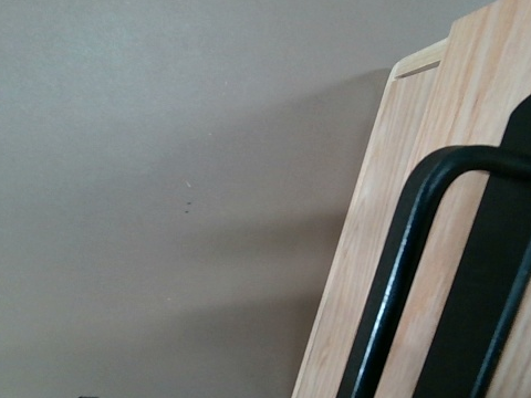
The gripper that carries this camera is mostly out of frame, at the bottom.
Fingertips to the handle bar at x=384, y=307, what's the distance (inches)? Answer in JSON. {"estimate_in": 3.0}
